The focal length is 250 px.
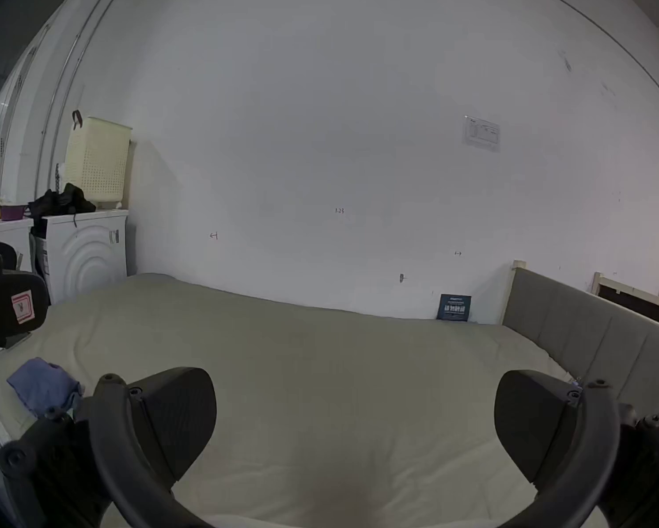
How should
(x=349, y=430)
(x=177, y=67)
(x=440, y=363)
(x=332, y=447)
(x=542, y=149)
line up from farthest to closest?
(x=177, y=67) → (x=542, y=149) → (x=440, y=363) → (x=349, y=430) → (x=332, y=447)

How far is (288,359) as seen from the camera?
0.738m

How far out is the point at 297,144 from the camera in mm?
1120

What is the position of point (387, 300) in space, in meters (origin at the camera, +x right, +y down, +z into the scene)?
(0.287, 0.182, 1.223)

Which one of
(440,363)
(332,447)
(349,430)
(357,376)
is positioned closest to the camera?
(332,447)

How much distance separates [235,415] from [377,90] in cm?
137.8

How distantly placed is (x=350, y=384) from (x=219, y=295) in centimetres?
82.1

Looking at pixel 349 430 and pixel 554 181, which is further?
pixel 554 181

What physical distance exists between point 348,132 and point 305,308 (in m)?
0.867

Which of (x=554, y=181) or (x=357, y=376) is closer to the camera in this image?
(x=357, y=376)

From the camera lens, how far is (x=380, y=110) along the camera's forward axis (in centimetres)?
104.6

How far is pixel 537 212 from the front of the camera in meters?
1.052

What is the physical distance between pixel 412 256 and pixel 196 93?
59.63 inches

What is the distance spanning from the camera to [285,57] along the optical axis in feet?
3.355

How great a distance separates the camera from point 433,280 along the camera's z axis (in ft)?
3.884

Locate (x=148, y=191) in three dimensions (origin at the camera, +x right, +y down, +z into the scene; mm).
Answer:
(-1120, -413, 1245)

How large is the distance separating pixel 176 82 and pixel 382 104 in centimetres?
127.3

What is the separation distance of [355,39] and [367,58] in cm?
15.0

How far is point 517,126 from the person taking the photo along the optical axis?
968mm

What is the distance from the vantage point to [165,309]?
894 mm

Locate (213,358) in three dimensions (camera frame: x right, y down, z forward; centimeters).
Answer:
(-34.7, 28.0, 67.0)

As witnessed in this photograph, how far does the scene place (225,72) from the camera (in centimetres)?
106.6
